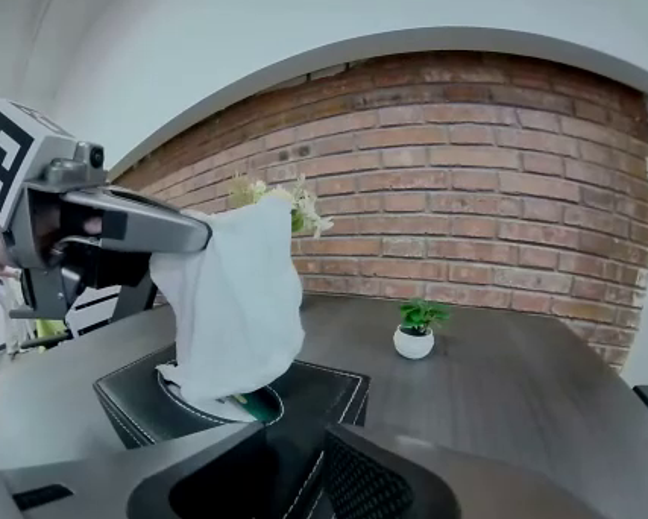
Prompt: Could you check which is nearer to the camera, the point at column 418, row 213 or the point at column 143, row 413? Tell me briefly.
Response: Closer: the point at column 143, row 413

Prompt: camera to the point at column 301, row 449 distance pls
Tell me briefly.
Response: Estimated at 3.9 inches.

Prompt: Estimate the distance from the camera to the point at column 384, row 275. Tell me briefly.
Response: About 25.7 inches from the camera.

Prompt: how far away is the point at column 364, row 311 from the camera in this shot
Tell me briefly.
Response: Depth: 22.0 inches.

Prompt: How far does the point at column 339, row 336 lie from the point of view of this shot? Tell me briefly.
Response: Its depth is about 16.7 inches.

